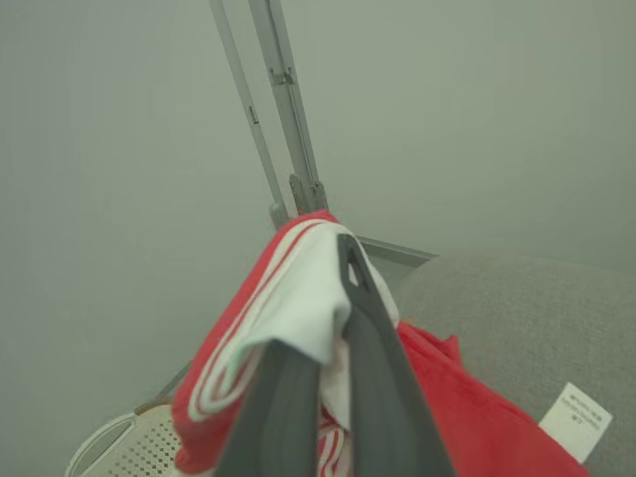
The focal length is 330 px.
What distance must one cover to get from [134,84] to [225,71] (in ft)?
0.540

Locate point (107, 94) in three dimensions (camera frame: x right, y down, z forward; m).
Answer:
(-0.290, -0.199, 0.440)

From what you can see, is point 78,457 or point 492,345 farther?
point 78,457

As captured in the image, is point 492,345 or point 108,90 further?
point 108,90

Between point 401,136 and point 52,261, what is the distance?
0.608 metres

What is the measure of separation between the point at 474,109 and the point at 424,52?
0.413 feet

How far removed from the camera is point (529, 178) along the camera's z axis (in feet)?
1.757

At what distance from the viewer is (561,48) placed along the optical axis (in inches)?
16.26

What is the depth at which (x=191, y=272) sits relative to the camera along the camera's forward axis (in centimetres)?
61.7

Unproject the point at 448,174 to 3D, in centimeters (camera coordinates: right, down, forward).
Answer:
(25.4, -12.4, 61.8)

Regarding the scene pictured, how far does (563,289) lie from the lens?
30.9 centimetres

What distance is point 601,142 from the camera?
44.5 cm

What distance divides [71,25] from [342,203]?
61.2cm

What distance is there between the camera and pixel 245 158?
0.649m

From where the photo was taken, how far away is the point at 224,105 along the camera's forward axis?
1.912ft

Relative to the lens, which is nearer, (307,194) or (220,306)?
(220,306)

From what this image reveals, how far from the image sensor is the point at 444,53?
0.502 metres
